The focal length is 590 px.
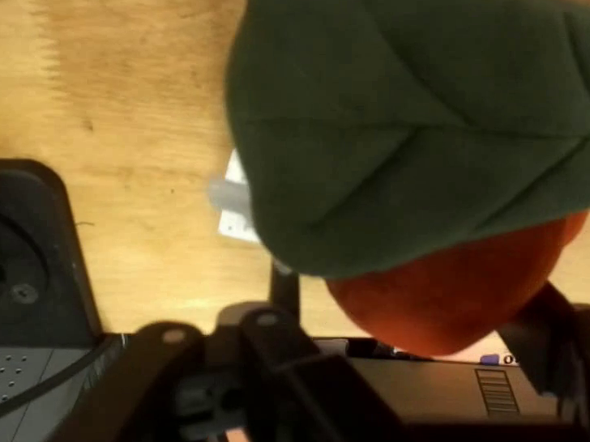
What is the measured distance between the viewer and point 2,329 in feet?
0.74

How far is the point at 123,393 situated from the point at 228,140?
10.5 cm

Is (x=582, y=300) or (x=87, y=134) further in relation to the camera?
(x=582, y=300)

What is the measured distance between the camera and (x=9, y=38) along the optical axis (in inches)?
6.77

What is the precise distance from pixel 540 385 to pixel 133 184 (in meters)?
0.14

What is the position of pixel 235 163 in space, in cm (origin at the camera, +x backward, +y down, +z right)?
(-19.0, -1.8, -1.9)

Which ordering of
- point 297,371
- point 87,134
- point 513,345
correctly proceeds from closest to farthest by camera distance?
point 297,371 < point 513,345 < point 87,134

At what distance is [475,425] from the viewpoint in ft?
0.32

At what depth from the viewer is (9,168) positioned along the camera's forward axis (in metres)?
0.19

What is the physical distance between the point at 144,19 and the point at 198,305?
0.11m

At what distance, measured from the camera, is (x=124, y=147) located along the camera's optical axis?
0.632 ft

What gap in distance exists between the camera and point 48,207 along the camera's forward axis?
0.644ft

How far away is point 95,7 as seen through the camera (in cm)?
16.6

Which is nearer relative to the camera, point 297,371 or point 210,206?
point 297,371

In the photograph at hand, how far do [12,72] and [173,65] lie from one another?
50 millimetres

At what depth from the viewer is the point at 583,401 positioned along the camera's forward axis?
3.73 inches

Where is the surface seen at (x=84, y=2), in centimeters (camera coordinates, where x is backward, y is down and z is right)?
(-16.5, -6.2, -5.9)
